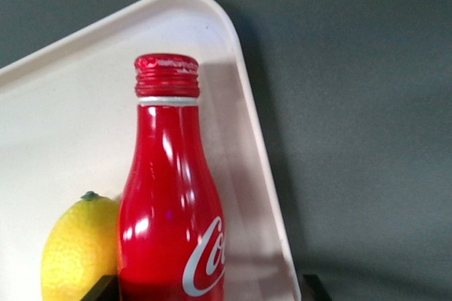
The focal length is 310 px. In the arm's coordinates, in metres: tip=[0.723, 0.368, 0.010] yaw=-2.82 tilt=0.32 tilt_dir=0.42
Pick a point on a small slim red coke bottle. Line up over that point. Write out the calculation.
Small slim red coke bottle: pixel (170, 246)
Spot straight below the gripper: (207, 280)
Error right in the image ≈ -0.005 m
Error up in the image ≈ 0.028 m
Image right, in the arm's axes = (cos(yaw), sin(yaw)) = (cos(-2.82), sin(-2.82)) = (-0.949, -0.316)
Image up, in the arm's axes = (-sin(yaw), cos(yaw)) = (0.316, -0.949)
Move = error right × image right + error up × image up = -0.005 × (-0.949, -0.316) + 0.028 × (0.316, -0.949) = (0.014, -0.025) m
Target = tip + move = (0.723, 0.368) + (0.014, -0.025) = (0.737, 0.343) m
Distance to move = √(0.014² + (-0.025)²) = 0.029 m
Lined up already (within 0.02 m)? 0.029 ≥ 0.02, so no
